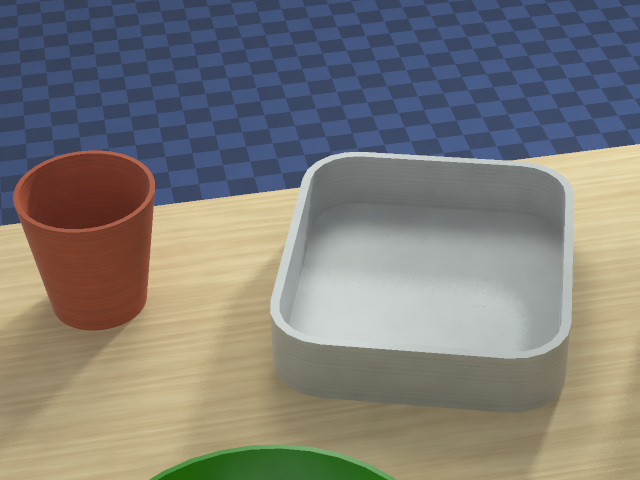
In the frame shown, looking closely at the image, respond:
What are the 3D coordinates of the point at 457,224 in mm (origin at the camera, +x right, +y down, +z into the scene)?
(88, -10, 999)

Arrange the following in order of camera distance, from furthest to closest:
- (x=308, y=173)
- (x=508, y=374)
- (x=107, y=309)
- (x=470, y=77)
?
(x=470, y=77) > (x=308, y=173) > (x=107, y=309) > (x=508, y=374)

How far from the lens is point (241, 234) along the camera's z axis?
1.00m

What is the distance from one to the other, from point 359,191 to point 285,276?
132 millimetres

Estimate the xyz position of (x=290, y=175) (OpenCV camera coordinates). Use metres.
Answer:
(-0.043, -0.093, 2.259)

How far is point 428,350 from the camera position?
0.85 meters

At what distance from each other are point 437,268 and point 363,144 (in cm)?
136.5

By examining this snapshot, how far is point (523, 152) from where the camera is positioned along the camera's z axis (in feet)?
7.52

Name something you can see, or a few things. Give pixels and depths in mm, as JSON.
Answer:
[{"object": "cup", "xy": [96, 258], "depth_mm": 886}]

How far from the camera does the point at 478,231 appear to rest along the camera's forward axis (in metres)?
0.99

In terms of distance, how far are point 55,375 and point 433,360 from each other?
21.9cm

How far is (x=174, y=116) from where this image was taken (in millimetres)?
2393

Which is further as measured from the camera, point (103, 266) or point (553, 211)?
point (553, 211)

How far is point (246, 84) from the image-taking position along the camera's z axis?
8.078ft

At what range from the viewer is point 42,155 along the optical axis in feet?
7.60

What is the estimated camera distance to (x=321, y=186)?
1.00 m

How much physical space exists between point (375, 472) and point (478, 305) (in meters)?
0.20

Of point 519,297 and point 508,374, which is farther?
point 519,297
